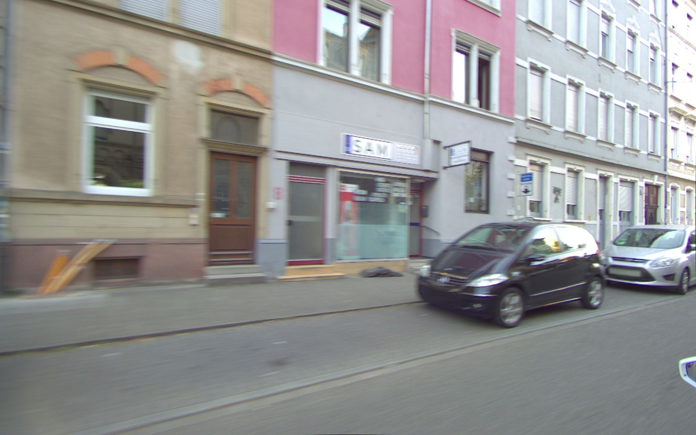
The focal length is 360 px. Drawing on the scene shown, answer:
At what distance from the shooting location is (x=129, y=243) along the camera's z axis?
684 cm

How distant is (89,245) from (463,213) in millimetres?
9839

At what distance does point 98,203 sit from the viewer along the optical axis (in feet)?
21.7

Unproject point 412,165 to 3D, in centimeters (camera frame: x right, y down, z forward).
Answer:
(183, -156, 1055)

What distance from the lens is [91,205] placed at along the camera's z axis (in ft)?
21.6

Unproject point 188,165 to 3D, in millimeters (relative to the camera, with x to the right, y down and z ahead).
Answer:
(-3380, -1099, 7427)

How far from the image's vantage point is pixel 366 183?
14.4m

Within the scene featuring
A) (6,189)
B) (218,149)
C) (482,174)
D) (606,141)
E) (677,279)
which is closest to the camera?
(6,189)

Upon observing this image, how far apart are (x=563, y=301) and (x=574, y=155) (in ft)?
35.1

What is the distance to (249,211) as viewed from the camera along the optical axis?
27.2ft

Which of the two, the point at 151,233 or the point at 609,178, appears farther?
the point at 609,178

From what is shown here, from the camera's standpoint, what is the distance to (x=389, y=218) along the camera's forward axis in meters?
10.9

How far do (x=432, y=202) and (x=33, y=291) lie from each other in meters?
9.59

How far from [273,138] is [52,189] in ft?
13.9

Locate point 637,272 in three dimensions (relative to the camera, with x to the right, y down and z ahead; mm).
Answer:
(6799, 1193, 8461)

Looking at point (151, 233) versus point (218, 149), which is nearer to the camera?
point (151, 233)

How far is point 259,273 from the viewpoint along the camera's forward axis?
25.2ft

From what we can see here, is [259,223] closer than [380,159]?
Yes

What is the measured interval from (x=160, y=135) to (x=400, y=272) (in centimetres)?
645

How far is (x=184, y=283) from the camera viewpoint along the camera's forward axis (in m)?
7.32

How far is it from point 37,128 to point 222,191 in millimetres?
3277

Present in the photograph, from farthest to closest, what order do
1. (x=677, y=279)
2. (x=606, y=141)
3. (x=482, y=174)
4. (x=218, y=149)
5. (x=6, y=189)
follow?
(x=606, y=141) > (x=482, y=174) > (x=677, y=279) > (x=218, y=149) > (x=6, y=189)

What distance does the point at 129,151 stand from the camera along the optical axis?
1119cm
